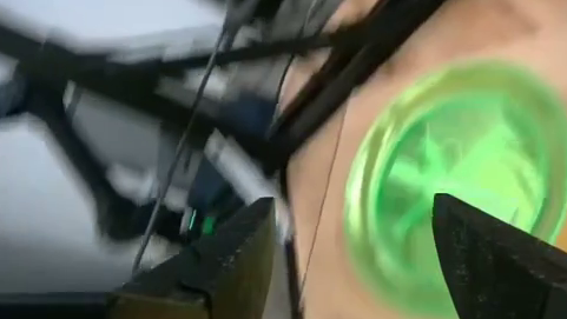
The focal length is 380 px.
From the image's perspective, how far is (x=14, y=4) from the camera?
7.812ft

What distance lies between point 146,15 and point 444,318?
2953 mm

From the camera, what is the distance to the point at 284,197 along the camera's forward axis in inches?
19.29

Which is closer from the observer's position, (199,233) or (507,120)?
(507,120)

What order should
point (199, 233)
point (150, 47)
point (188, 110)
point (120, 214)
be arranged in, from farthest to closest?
point (199, 233) → point (120, 214) → point (188, 110) → point (150, 47)

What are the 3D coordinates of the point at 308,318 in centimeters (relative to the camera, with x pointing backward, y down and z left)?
(-36.8, 15.2, -2.5)

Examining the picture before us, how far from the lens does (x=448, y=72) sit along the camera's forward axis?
0.813 feet

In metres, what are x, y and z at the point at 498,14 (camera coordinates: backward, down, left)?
(-0.299, -0.121, -0.179)

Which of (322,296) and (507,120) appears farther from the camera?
(322,296)

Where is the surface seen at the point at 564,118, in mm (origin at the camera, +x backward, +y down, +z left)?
(-176, -20, -139)

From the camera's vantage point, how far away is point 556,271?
60 millimetres

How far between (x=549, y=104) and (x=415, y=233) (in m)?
0.11

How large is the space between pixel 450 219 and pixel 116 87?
15.65 inches

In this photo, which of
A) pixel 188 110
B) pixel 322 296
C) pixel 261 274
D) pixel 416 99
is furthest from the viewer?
pixel 188 110

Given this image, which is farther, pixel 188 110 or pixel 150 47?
pixel 188 110

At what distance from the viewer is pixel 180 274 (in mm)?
65

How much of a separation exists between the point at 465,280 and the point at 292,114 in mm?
439

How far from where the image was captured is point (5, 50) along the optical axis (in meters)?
0.37

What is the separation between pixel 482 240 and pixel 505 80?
175 mm

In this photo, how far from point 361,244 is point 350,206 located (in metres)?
0.03

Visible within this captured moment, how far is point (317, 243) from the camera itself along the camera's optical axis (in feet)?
1.06

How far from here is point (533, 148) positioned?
188 mm

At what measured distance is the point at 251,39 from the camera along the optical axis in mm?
398
